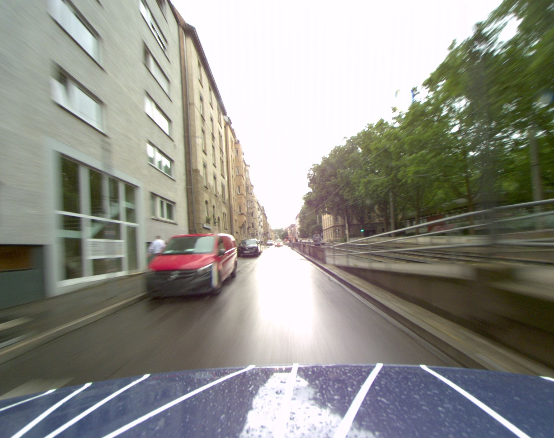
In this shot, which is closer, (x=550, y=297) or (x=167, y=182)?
(x=550, y=297)

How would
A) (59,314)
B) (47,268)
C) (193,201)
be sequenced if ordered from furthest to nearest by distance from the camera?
(193,201), (47,268), (59,314)

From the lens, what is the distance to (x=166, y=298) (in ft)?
20.5

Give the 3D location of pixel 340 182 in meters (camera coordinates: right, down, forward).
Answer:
(12.44, -6.92, 47.87)

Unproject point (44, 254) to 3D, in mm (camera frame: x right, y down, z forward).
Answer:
(-6370, 997, 7350)

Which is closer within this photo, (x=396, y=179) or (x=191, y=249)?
(x=191, y=249)

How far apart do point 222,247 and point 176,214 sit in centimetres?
929

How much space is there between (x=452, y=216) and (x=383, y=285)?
41.1m

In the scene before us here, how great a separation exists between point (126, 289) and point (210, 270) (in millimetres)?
4137

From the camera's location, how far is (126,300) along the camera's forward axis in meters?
6.97

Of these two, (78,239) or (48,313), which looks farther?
(78,239)

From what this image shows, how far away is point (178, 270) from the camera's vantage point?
650cm

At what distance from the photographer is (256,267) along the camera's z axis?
48.3ft

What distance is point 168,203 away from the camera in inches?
618

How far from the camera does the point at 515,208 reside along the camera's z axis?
99.6 feet

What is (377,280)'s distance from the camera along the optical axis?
20.2 feet

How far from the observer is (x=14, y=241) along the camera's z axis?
258 inches

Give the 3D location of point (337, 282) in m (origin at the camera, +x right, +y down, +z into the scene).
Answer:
(2.23, 2.31, 8.70)

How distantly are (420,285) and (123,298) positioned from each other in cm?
785

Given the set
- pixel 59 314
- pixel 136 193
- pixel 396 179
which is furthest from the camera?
pixel 396 179

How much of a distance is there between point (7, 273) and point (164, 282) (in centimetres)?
402

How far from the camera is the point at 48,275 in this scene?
7.32 meters

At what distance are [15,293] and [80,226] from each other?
284 centimetres
